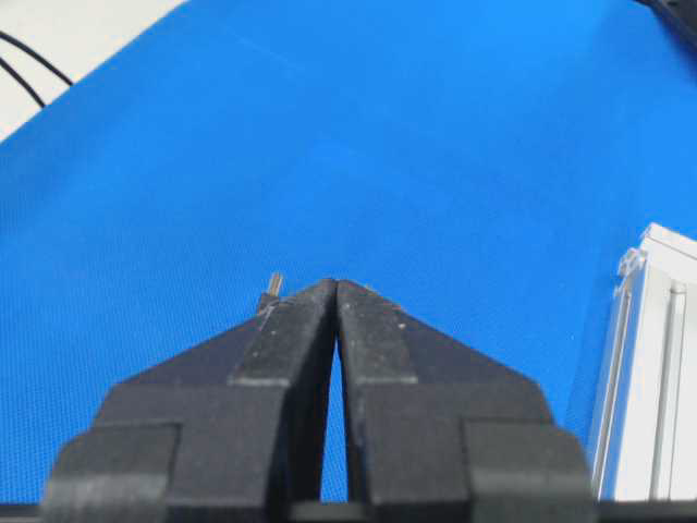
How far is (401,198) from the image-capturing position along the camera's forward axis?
0.308m

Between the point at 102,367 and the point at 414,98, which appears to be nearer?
the point at 102,367

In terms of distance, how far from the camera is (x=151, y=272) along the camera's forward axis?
25.7 cm

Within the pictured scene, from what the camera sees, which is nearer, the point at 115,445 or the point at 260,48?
the point at 115,445

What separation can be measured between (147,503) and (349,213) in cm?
24.0

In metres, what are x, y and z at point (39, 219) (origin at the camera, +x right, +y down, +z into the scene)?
(-0.113, -0.019, 0.262)

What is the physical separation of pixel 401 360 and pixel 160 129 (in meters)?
0.242

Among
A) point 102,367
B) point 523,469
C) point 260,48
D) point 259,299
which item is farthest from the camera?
point 260,48

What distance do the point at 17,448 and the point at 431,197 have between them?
191 millimetres

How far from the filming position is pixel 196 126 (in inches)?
12.22

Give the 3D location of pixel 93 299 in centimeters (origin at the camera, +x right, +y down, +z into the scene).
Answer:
(-8.7, 1.0, 24.6)

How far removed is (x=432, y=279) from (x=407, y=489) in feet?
0.730

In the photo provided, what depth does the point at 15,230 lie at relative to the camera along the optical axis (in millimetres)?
257

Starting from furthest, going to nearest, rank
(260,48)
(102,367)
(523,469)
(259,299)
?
1. (260,48)
2. (259,299)
3. (102,367)
4. (523,469)

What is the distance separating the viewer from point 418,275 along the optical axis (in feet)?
0.929

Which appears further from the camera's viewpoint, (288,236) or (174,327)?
(288,236)

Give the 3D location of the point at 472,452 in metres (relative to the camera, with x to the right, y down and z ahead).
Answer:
(0.012, 0.017, 0.067)

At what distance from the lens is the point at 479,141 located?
1.138 ft

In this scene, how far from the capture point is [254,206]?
0.288 m

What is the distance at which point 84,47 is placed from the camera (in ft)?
1.373

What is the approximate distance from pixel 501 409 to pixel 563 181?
0.287m

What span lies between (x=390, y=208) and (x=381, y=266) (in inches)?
1.31

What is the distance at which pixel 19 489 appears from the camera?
0.201 m
